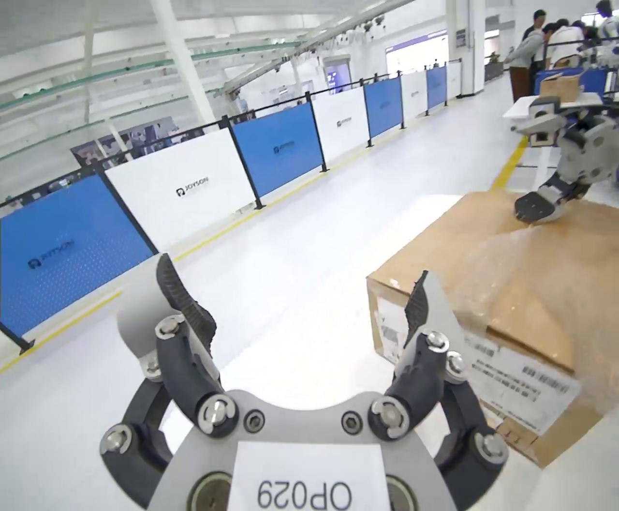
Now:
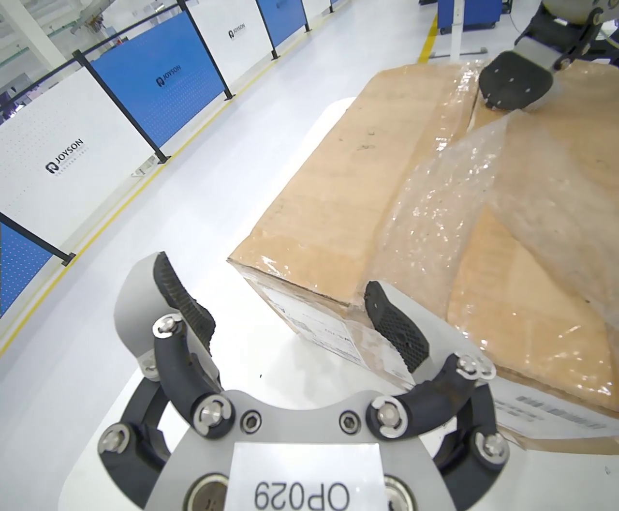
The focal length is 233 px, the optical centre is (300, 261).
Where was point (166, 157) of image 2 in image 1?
[262, 206]
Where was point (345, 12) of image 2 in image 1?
[440, 117]
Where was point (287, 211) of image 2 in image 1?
[413, 258]
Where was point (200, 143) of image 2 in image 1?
[292, 200]
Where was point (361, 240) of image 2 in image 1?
[457, 279]
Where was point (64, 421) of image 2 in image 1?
[113, 392]
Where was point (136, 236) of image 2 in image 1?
[222, 260]
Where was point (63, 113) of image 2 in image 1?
[202, 157]
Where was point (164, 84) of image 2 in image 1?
[278, 152]
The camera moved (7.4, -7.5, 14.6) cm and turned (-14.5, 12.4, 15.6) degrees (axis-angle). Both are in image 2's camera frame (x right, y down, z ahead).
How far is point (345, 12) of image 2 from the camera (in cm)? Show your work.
Match in image 1: (440, 117)
Lens distortion: too large to triangulate
Depth ≈ 442.9 cm
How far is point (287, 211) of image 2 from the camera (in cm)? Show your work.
Match in image 1: (413, 258)
Lens distortion: small
Without the rotation = (413, 258) rotated by (14.5, -12.4, -15.6) degrees = (347, 177)
Parallax in x = 347 − 287 = 60 px
Pixels from centre = 347 − 300 = 47 px
Depth = (focal length × move right − pixels from centre × move ahead) ÷ parallax = (233 × 7.4 − 47 × 14.6) ÷ 60 = (1724.2 − 686.2) ÷ 60 = 1038 ÷ 60 = 17.3 cm
